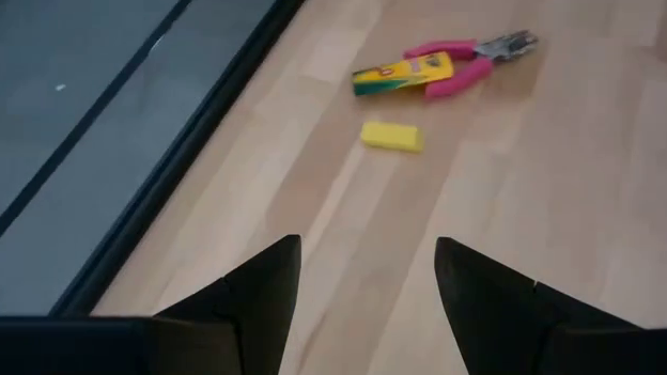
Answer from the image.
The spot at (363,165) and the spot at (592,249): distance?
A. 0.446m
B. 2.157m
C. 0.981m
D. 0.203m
D.

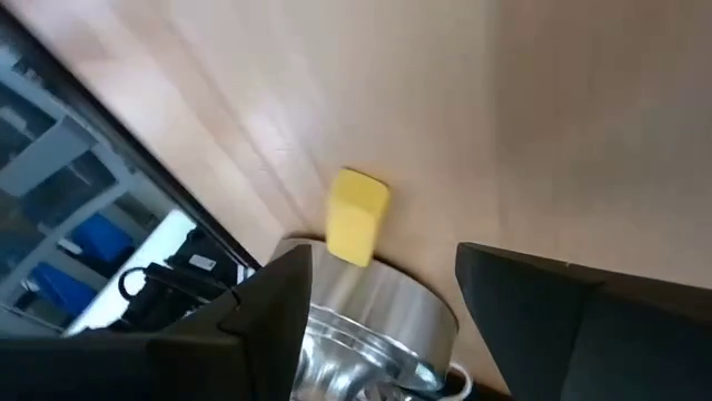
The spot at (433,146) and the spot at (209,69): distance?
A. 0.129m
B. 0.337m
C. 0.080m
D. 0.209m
C.

